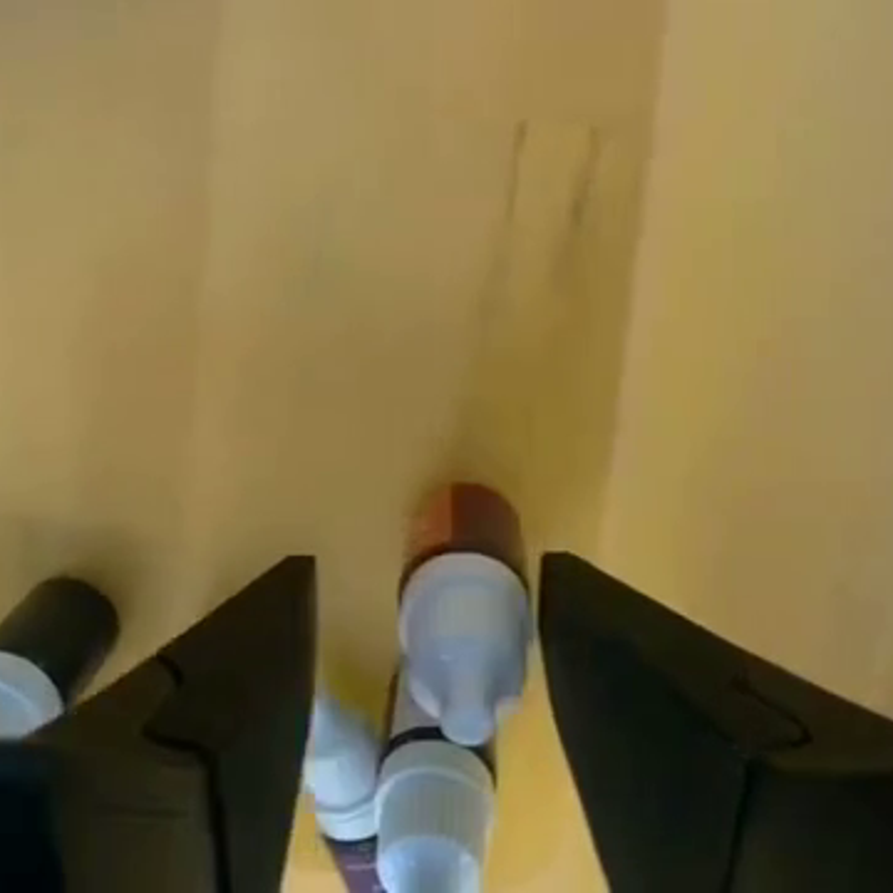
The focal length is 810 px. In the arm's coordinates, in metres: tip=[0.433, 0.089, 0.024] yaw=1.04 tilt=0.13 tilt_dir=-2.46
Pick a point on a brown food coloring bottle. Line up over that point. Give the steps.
Brown food coloring bottle: at (460, 608)
Going straight down, the gripper lands at: (435, 594)
Offset right in the image ~ 0.003 m
Offset up in the image ~ 0.004 m
Image right, in the arm's axes = (cos(yaw), sin(yaw)) = (cos(1.04), sin(1.04)) = (0.506, 0.862)
Image up, in the arm's axes = (-sin(yaw), cos(yaw)) = (-0.862, 0.506)
Move = offset right * image right + offset up * image up = 0.003 * (0.506, 0.862) + 0.004 * (-0.862, 0.506) = (-0.002, 0.005) m
Target = tip + move = (0.433, 0.089) + (-0.002, 0.005) = (0.431, 0.094) m
Length of the move = sqrt((-0.002)**2 + 0.005**2) = 0.005 m
Lined up before the move (within 0.02 m)? 0.005 < 0.02, so yes
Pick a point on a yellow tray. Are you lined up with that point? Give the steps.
Yellow tray: at (380, 298)
Going straight down, the gripper lands at: (435, 594)
Offset right in the image ~ -0.010 m
Offset up in the image ~ 0.037 m
Image right, in the arm's axes = (cos(yaw), sin(yaw)) = (cos(1.04), sin(1.04)) = (0.506, 0.862)
Image up, in the arm's axes = (-sin(yaw), cos(yaw)) = (-0.862, 0.506)
Move = offset right * image right + offset up * image up = -0.010 * (0.506, 0.862) + 0.037 * (-0.862, 0.506) = (-0.037, 0.010) m
Target = tip + move = (0.433, 0.089) + (-0.037, 0.010) = (0.396, 0.099) m
Length of the move = sqrt((-0.037)**2 + 0.010**2) = 0.038 m
Lined up (within 0.02 m)? 0.038 >= 0.02, so no
